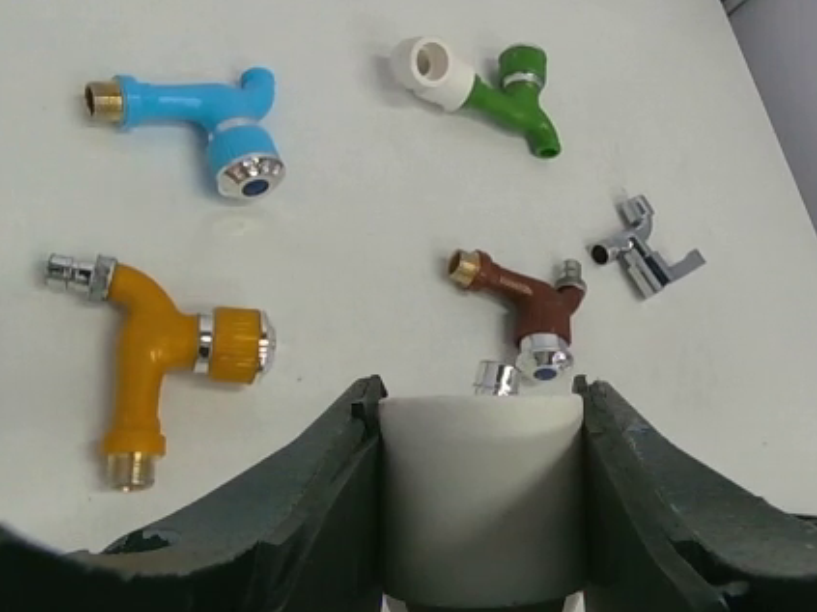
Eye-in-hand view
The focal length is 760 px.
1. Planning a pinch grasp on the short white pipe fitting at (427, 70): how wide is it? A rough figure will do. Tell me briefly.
About 4 cm.
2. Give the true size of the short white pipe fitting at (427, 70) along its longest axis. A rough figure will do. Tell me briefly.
Looks like 6 cm.
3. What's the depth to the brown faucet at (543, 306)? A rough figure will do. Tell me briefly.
Maybe 50 cm.
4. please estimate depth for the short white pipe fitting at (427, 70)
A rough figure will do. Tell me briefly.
52 cm from the camera.
